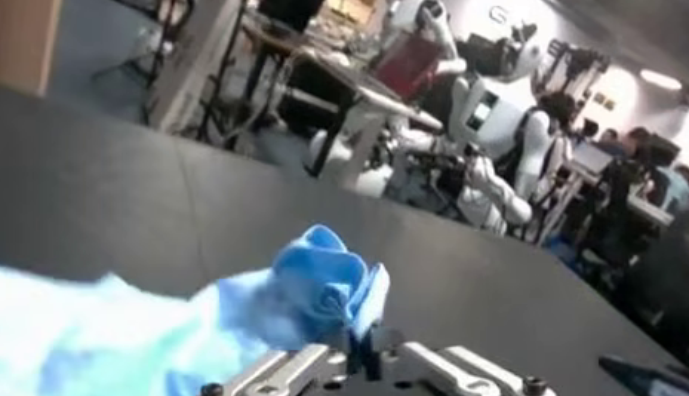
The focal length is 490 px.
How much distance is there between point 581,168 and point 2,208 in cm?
353.0

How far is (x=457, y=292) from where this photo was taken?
535 millimetres

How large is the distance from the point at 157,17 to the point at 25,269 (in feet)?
18.815

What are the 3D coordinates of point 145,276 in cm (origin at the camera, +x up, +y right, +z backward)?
(-5.4, -13.6, -32.8)

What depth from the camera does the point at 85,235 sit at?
338 mm

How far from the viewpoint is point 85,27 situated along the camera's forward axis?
396.3 centimetres

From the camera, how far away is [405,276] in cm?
50.9

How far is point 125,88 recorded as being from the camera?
3158mm

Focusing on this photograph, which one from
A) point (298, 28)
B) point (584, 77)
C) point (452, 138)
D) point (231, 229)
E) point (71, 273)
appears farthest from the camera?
point (298, 28)

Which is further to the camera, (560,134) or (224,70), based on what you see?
(224,70)

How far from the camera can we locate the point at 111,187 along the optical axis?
406 mm

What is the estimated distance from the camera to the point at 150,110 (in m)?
2.817

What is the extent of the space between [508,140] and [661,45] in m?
4.710

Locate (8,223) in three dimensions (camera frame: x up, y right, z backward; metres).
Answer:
(-0.017, -0.221, -0.314)

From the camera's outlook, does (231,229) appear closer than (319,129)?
Yes

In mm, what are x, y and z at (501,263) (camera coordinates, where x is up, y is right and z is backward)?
(-93, 222, -687)

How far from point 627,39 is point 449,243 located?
618.9 centimetres

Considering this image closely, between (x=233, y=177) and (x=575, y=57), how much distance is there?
2430 millimetres

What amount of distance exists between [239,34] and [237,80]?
0.307 m

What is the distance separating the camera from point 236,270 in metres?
0.383

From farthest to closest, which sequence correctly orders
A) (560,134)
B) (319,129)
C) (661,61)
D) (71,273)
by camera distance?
(661,61)
(319,129)
(560,134)
(71,273)

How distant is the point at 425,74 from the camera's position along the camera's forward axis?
5.917 ft

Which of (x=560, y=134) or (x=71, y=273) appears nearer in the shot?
(x=71, y=273)
